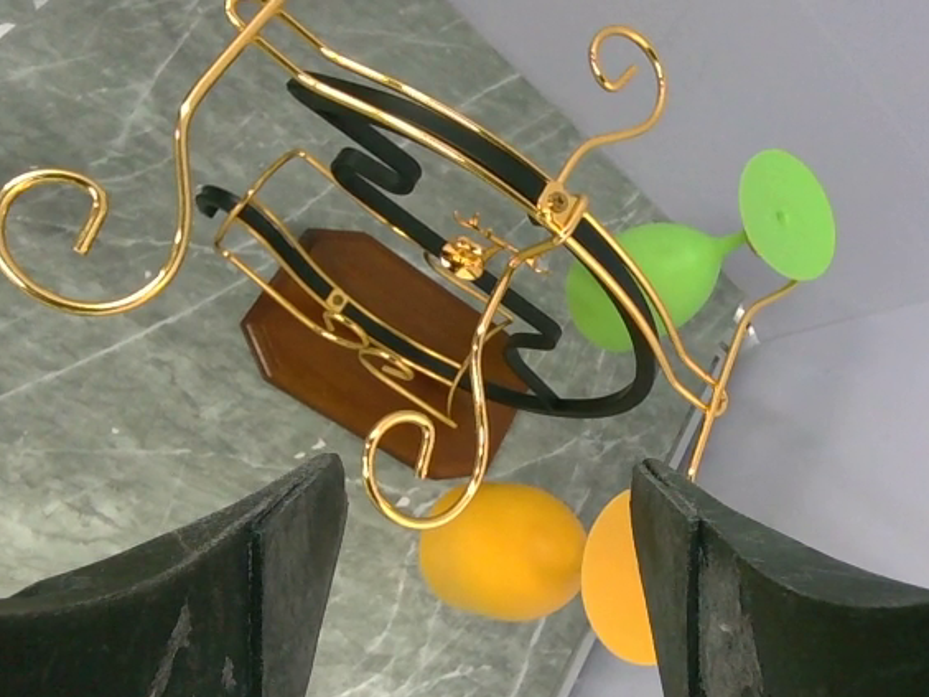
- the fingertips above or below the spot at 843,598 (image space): above
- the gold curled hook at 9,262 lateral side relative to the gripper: left
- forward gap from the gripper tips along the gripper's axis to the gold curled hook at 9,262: 6cm
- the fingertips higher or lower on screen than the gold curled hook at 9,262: lower
